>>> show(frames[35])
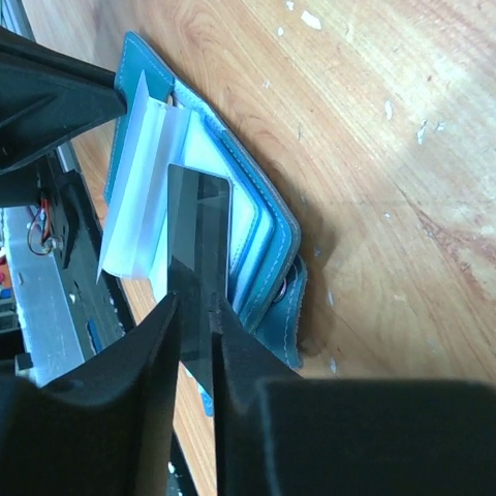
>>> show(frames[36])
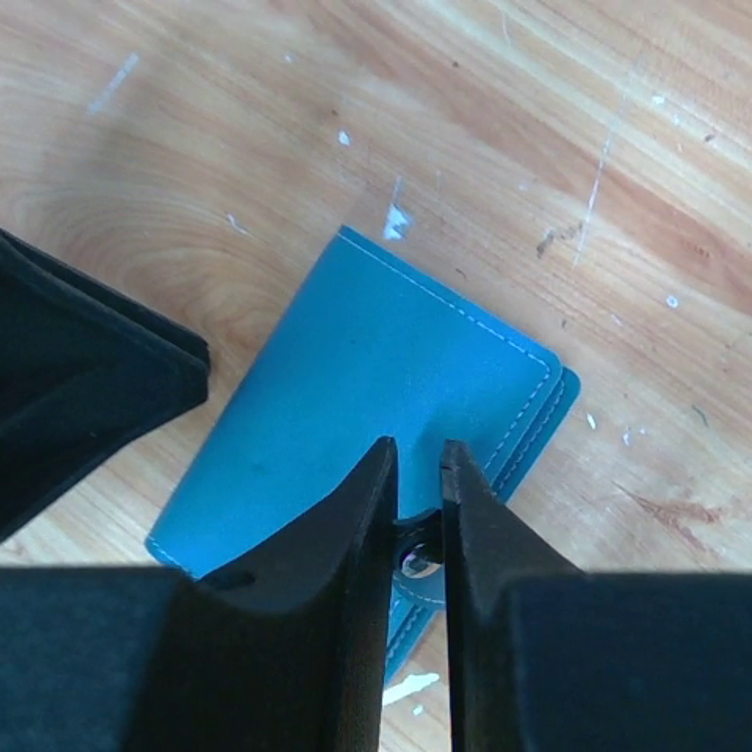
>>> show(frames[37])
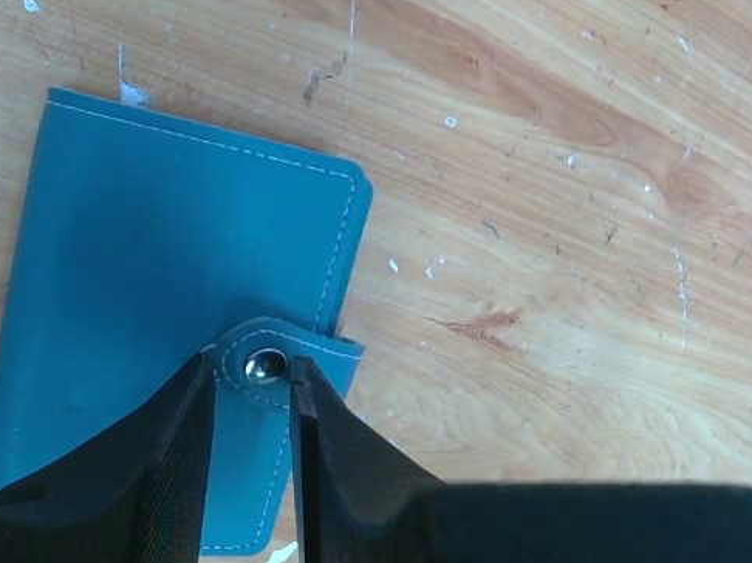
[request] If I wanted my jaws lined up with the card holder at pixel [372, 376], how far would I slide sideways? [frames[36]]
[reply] Left by 1.5 cm.
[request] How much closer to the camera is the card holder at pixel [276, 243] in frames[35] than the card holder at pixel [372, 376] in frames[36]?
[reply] 4.5 cm.
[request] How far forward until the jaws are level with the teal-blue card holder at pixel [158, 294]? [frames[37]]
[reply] 1.4 cm.
